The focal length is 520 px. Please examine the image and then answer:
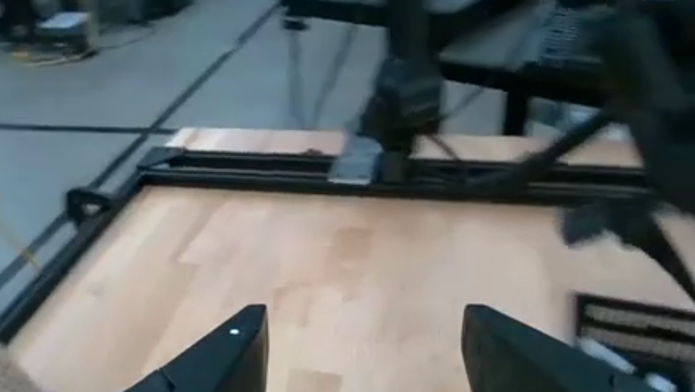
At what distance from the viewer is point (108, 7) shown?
452.3 centimetres

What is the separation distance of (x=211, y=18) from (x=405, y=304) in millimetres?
4445

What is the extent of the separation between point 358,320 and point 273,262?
5.25 inches

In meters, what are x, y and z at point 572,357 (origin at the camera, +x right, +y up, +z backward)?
(0.034, -0.025, -0.080)

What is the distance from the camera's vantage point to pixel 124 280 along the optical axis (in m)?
0.578

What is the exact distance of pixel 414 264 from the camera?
583 millimetres

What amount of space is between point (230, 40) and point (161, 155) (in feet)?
11.141

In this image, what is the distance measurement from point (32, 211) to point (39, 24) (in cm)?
261.7

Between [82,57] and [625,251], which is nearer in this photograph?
[625,251]

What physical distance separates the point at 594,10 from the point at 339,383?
1.141 feet

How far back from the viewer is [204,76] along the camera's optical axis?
337.1 cm

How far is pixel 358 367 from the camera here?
468mm

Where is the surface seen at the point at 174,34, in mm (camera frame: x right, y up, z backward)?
(-1407, 1299, -4207)

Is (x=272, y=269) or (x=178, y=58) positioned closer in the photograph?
(x=272, y=269)

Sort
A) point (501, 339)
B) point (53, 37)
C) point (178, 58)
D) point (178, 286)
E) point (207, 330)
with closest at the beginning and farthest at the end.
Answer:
point (501, 339) → point (207, 330) → point (178, 286) → point (178, 58) → point (53, 37)

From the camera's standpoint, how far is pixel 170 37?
4129mm

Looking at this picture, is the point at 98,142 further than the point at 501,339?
Yes

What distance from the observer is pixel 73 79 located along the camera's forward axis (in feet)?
11.471

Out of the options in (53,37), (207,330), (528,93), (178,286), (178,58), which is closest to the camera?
(207,330)

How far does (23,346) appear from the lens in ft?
1.633

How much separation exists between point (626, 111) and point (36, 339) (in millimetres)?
563

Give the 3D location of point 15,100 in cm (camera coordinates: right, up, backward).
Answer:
(-213.3, 61.4, -323.3)

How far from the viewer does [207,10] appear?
15.503 ft
